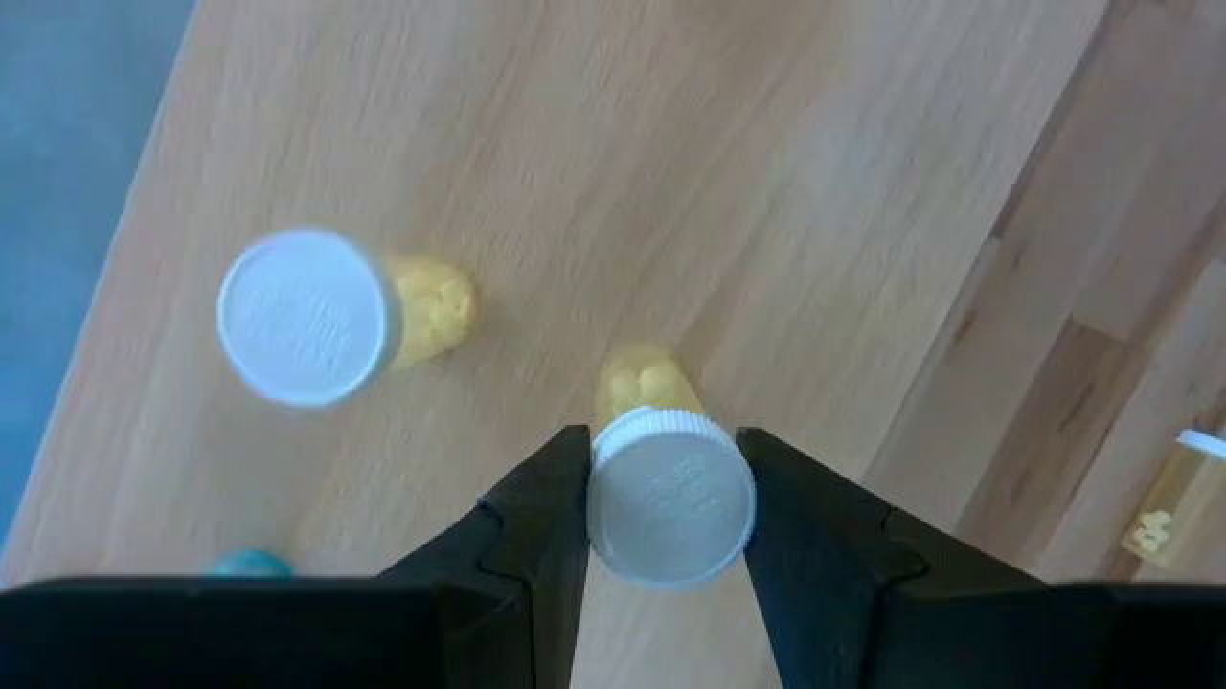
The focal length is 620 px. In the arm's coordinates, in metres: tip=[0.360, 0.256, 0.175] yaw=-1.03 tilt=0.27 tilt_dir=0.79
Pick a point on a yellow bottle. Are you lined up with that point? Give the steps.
Yellow bottle: pixel (661, 488)
Where the gripper would land: (674, 457)
Error right in the image ~ -0.002 m
Error up in the image ~ 0.001 m
Image right, in the arm's axes = (cos(yaw), sin(yaw)) = (cos(-1.03), sin(-1.03)) = (0.515, -0.857)
Image up, in the arm's axes = (-sin(yaw), cos(yaw)) = (0.857, 0.515)
Move = error right * image right + error up * image up = -0.002 * (0.515, -0.857) + 0.001 * (0.857, 0.515) = (0.000, 0.002) m
Target = tip + move = (0.360, 0.256) + (0.000, 0.002) = (0.360, 0.258) m
Distance to move = sqrt(0.000**2 + 0.002**2) = 0.002 m
Lined up (within 0.02 m)? 0.002 < 0.02, so yes
